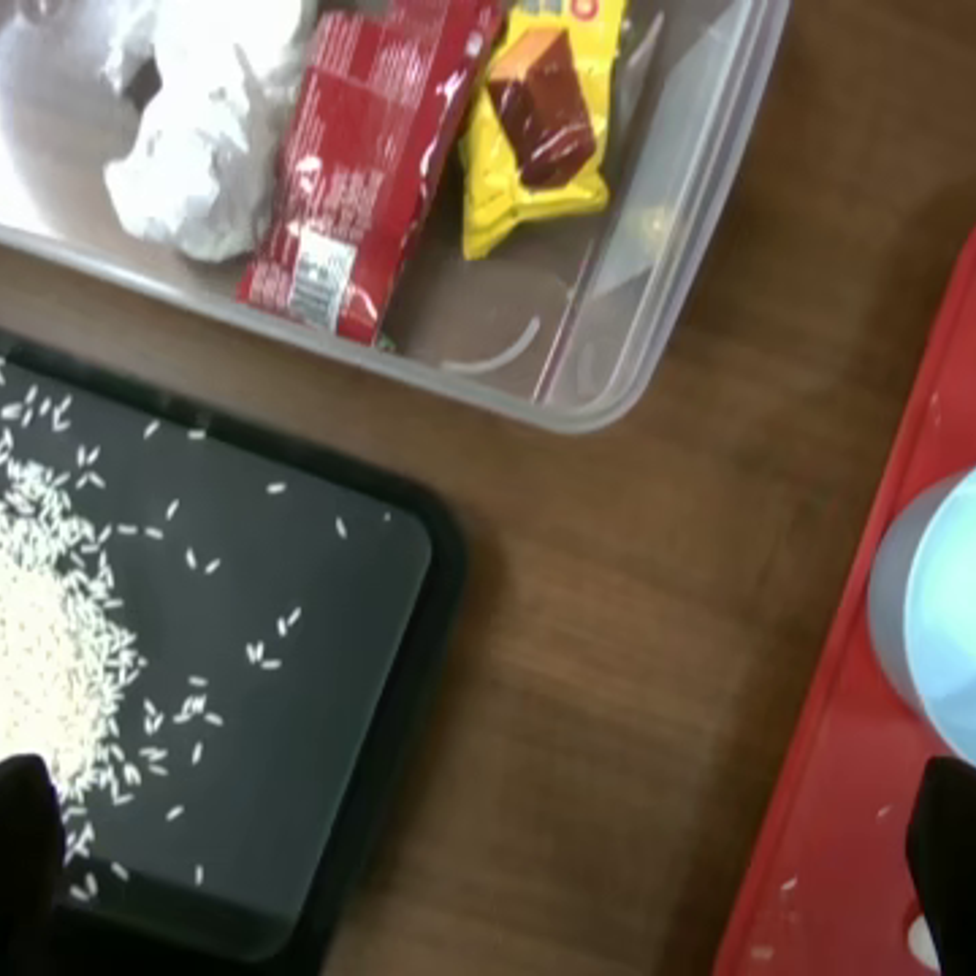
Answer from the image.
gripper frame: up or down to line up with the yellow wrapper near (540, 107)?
The gripper should go up.
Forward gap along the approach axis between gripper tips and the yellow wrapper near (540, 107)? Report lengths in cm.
22cm forward.
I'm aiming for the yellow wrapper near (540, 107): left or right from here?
Right, I think.
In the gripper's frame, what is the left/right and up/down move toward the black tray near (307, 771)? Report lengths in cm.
Move the gripper 6cm left and 15cm down.
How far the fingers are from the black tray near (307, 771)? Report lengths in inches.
Approximately 9in.
